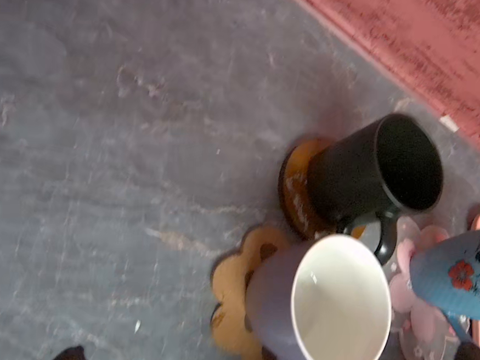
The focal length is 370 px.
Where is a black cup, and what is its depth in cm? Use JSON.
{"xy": [373, 178], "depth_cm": 28.8}
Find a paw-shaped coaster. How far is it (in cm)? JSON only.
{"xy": [235, 338], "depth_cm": 30.3}
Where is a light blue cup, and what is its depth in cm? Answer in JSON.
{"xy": [476, 274], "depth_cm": 32.7}
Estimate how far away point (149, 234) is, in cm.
29.9
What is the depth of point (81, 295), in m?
0.267
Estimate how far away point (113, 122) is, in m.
0.311
